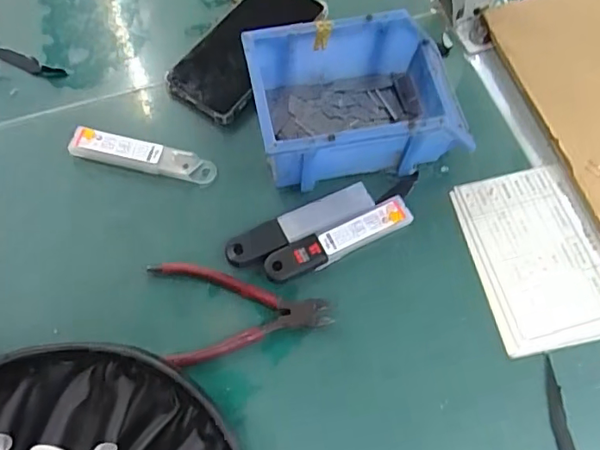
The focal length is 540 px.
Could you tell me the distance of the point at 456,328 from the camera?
0.432 meters

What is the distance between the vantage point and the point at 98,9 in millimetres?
545

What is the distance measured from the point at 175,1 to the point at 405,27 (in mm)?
243

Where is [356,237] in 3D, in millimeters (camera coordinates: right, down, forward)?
(46, 10, 441)

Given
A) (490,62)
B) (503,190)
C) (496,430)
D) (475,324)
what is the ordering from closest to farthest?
(496,430) < (475,324) < (503,190) < (490,62)

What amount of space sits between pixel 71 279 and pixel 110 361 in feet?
0.360

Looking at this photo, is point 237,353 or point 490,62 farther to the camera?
point 490,62

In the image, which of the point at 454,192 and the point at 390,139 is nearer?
the point at 390,139

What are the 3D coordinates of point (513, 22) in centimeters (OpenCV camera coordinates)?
(20.6, -19.5, 52.5)

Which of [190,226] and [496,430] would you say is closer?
[496,430]

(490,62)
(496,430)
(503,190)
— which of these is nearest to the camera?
(496,430)

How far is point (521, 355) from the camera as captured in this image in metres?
0.418

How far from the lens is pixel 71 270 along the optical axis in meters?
0.439

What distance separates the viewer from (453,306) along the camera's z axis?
17.29 inches

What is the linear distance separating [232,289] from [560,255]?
0.901 ft

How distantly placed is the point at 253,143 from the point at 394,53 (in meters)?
0.152

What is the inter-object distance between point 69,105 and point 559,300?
17.97 inches

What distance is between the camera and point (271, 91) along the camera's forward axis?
0.504 metres

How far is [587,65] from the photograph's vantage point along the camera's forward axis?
512 mm

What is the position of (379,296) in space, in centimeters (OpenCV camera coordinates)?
(6.4, 5.8, 43.9)

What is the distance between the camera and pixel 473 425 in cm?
39.7

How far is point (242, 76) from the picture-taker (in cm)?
49.7

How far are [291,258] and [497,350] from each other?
176mm
